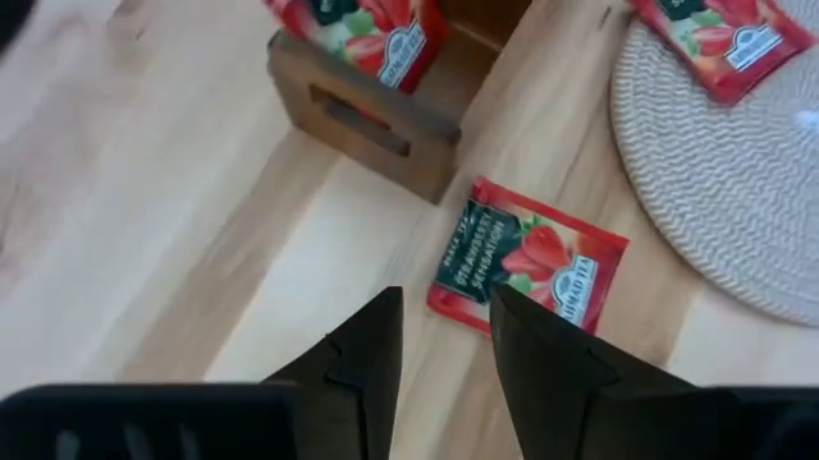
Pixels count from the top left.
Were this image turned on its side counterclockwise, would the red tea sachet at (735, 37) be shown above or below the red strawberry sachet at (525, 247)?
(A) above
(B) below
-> (A) above
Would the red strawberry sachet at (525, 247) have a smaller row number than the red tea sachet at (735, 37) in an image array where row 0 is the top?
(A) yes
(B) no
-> (B) no
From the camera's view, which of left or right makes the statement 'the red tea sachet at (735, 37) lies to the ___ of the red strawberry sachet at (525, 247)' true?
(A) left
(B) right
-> (B) right
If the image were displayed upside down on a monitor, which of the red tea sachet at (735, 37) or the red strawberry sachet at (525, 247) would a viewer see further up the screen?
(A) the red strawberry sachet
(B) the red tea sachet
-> (A) the red strawberry sachet
